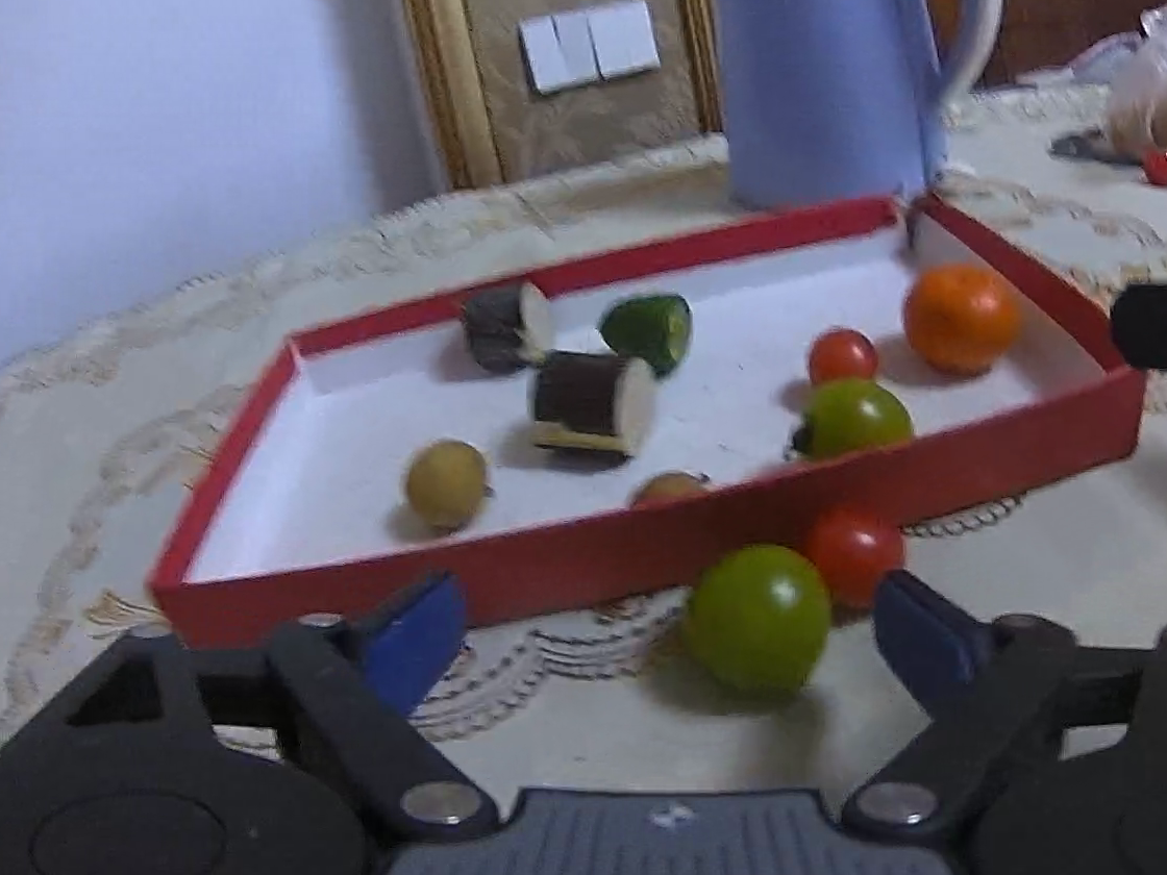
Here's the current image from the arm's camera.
- Trimming the image upward from its lower edge, which of the blue kettle or the red tomato seen at x=855, y=553 is the first to be trimmed off?
- The red tomato.
- If a horizontal line swept down the image from its top edge, which would it touch first, the blue kettle or the red tomato seen at x=855, y=553?
- The blue kettle.
- In a 1x2 grid whose cells are indexed by decreasing x, which cell contains the blue kettle, column 1 or column 0?
- Column 0.
